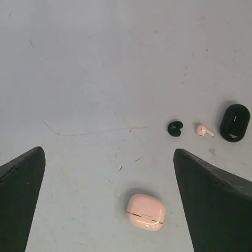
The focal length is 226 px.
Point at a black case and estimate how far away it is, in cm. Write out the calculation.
Pixel: (235, 123)
Opposite edges: (228, 141), (240, 104)
Size in the image = √((240 - 228)² + (141 - 104)²) = 39 px
Physical size ≈ 6.5 cm
Distance from the camera = focal length × physical size / size in the image = 226 × 6.5 / 39 = 37.7 cm
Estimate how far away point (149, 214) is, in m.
0.309
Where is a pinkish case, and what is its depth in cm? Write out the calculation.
Pixel: (145, 211)
Opposite edges: (127, 206), (164, 217)
Size in the image = √((164 - 127)² + (217 - 206)²) = 39 px
Physical size ≈ 5.4 cm
Distance from the camera = focal length × physical size / size in the image = 226 × 5.4 / 39 = 31.3 cm
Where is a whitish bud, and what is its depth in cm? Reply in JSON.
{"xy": [204, 131], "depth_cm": 36.5}
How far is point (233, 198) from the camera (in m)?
0.076
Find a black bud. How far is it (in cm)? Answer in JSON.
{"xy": [174, 128], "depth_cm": 36.1}
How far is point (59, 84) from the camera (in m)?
0.376
